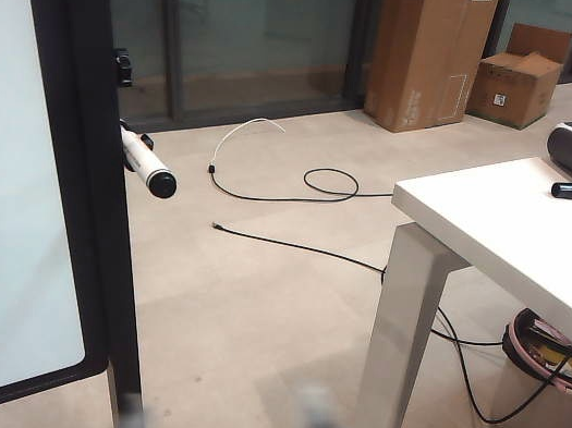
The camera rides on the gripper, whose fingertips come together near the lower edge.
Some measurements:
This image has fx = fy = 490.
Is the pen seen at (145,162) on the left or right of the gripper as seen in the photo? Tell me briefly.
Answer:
Confirmed: left.
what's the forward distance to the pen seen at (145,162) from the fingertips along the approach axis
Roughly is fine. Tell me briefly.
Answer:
About 0.19 meters.
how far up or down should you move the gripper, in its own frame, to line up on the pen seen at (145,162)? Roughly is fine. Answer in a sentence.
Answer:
It's 0.04 meters down in the gripper's frame.
